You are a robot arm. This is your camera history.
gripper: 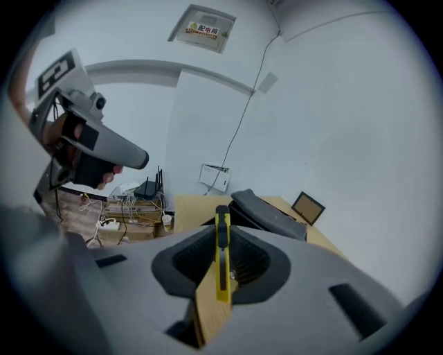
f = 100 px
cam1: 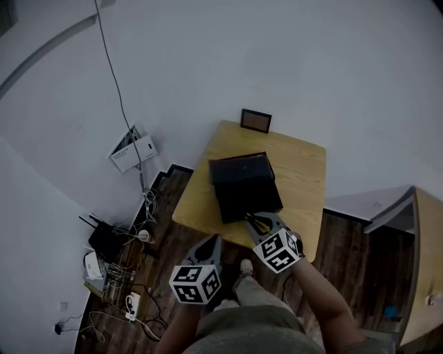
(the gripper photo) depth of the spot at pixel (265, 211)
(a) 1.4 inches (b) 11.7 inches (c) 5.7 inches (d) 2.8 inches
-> b
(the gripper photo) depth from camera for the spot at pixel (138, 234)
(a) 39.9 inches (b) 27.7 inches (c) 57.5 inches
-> b
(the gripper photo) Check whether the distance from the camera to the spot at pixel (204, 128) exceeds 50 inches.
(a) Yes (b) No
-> b
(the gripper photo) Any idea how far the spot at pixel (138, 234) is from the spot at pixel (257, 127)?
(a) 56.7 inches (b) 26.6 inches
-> a
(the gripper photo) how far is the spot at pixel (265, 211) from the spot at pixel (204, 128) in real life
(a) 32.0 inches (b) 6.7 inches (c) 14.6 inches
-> a
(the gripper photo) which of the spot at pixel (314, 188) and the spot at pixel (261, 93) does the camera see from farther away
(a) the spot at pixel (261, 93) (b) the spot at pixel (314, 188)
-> a
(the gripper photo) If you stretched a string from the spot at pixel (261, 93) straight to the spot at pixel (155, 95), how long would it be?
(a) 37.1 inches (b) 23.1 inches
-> a
